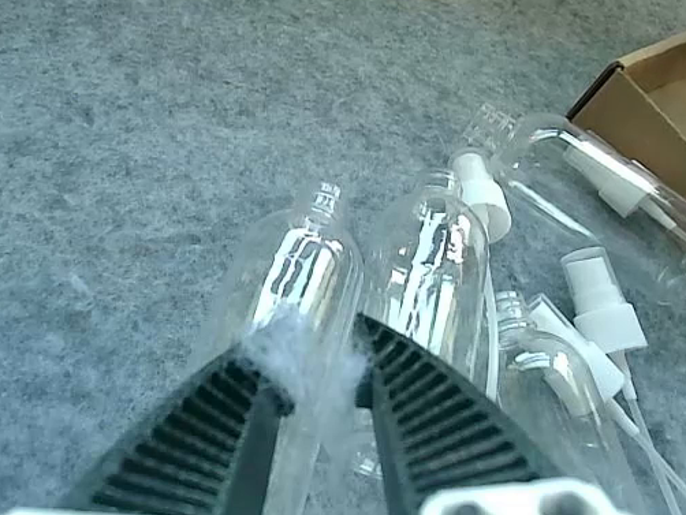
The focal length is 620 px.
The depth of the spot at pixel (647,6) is 421 mm.
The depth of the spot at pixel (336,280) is 180 mm.
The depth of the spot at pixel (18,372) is 175 mm.
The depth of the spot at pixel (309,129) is 261 mm.
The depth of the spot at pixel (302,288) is 172 mm.
